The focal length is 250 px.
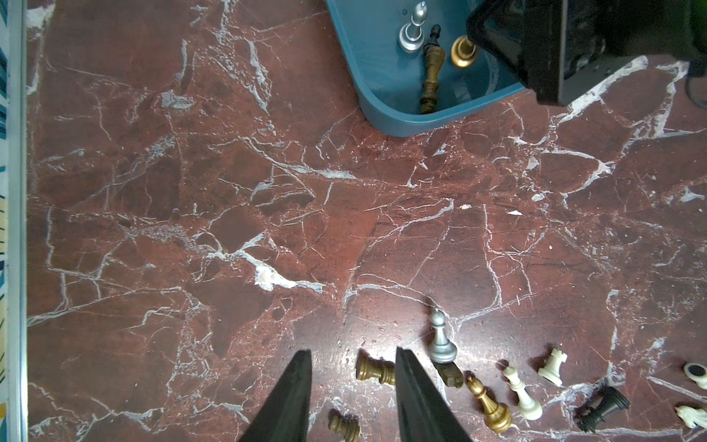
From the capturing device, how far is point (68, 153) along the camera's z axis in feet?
0.77

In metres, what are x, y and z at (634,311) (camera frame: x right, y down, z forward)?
(0.279, 0.084, 0.244)

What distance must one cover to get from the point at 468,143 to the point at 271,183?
0.20 meters

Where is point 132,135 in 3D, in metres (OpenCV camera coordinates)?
(-0.212, -0.076, 0.237)

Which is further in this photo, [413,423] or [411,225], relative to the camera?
[411,225]

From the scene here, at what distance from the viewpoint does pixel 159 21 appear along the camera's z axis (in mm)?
241

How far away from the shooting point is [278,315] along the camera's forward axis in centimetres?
23.5

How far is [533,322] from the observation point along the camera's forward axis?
0.24 meters

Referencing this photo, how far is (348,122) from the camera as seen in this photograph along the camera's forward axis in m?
0.24

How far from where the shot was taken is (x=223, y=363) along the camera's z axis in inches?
9.14

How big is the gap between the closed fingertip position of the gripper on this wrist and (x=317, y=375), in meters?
0.17

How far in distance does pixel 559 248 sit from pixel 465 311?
11.1 centimetres

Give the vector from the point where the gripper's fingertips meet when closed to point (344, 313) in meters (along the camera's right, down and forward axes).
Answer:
(-0.008, 0.033, 0.142)

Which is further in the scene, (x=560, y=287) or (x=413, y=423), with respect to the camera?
(x=560, y=287)

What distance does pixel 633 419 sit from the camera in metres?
0.24

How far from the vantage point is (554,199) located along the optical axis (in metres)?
0.25

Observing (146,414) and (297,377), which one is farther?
(146,414)

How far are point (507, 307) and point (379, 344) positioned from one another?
0.13 m

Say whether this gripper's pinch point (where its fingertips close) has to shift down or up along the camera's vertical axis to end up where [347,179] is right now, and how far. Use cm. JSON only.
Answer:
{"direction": "up", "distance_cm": 8.8}

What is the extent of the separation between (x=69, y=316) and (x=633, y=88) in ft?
1.94

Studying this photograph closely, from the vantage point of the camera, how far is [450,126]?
245 millimetres

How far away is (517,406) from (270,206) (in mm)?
299

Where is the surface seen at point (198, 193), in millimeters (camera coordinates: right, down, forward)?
(-148, -24, 236)

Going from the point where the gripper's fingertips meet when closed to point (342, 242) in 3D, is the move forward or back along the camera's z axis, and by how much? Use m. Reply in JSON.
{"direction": "forward", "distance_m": 0.143}

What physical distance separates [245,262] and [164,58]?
0.20 metres
